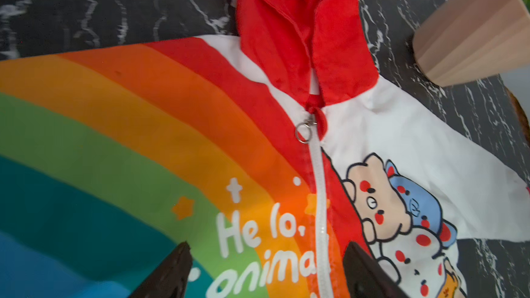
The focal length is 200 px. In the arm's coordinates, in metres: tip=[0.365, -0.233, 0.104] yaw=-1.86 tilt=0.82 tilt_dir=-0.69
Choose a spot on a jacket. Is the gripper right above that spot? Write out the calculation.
Jacket: pixel (250, 147)
Spot straight below the gripper: (235, 232)
Error right in the image ≈ 0.012 m
Error up in the image ≈ 0.066 m
Image right, in the arm's axes = (cos(yaw), sin(yaw)) = (cos(-1.86), sin(-1.86)) = (-0.285, -0.958)
Image up, in the arm's axes = (-sin(yaw), cos(yaw)) = (0.958, -0.285)
Move = error right * image right + error up * image up = 0.012 * (-0.285, -0.958) + 0.066 * (0.958, -0.285) = (0.060, -0.030) m
New position = tip + move = (0.365, -0.233) + (0.060, -0.030) = (0.425, -0.263) m
Distance to move = sqrt(0.060^2 + (-0.030)^2) = 0.067 m
Lined up (within 0.02 m)? 0.067 >= 0.02, so no
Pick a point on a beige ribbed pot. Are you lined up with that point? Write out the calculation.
Beige ribbed pot: pixel (482, 36)
Spot straight below the gripper: (235, 232)
Error right in the image ≈ 0.280 m
Error up in the image ≈ 0.201 m
Image right, in the arm's axes = (cos(yaw), sin(yaw)) = (cos(-1.86), sin(-1.86)) = (-0.285, -0.958)
Image up, in the arm's axes = (-sin(yaw), cos(yaw)) = (0.958, -0.285)
Move = error right * image right + error up * image up = 0.280 * (-0.285, -0.958) + 0.201 * (0.958, -0.285) = (0.113, -0.326) m
New position = tip + move = (0.365, -0.233) + (0.113, -0.326) = (0.478, -0.559) m
Distance to move = sqrt(0.113^2 + (-0.326)^2) = 0.345 m
Lined up (within 0.02 m)? 0.345 >= 0.02, so no
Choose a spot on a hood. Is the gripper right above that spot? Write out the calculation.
Hood: pixel (297, 10)
Spot straight below the gripper: (235, 232)
Error right in the image ≈ 0.063 m
Error up in the image ≈ 0.225 m
Image right, in the arm's axes = (cos(yaw), sin(yaw)) = (cos(-1.86), sin(-1.86)) = (-0.285, -0.958)
Image up, in the arm's axes = (-sin(yaw), cos(yaw)) = (0.958, -0.285)
Move = error right * image right + error up * image up = 0.063 * (-0.285, -0.958) + 0.225 * (0.958, -0.285) = (0.198, -0.124) m
New position = tip + move = (0.365, -0.233) + (0.198, -0.124) = (0.563, -0.357) m
Distance to move = sqrt(0.198^2 + (-0.124)^2) = 0.234 m
Lined up (within 0.02 m)? 0.234 >= 0.02, so no
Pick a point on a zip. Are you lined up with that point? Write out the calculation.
Zip: pixel (313, 141)
Spot straight below the gripper: (235, 232)
Error right in the image ≈ 0.080 m
Error up in the image ≈ 0.078 m
Image right, in the arm's axes = (cos(yaw), sin(yaw)) = (cos(-1.86), sin(-1.86)) = (-0.285, -0.958)
Image up, in the arm's axes = (-sin(yaw), cos(yaw)) = (0.958, -0.285)
Move = error right * image right + error up * image up = 0.080 * (-0.285, -0.958) + 0.078 * (0.958, -0.285) = (0.052, -0.099) m
New position = tip + move = (0.365, -0.233) + (0.052, -0.099) = (0.417, -0.332) m
Distance to move = sqrt(0.052^2 + (-0.099)^2) = 0.112 m
Lined up (within 0.02 m)? 0.112 >= 0.02, so no
